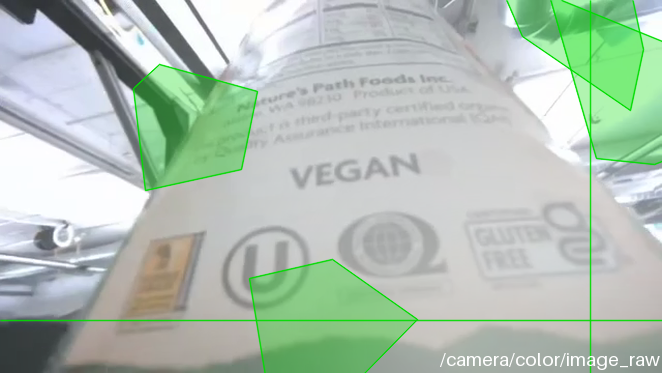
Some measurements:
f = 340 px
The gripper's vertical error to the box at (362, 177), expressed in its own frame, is 1.4 in up.
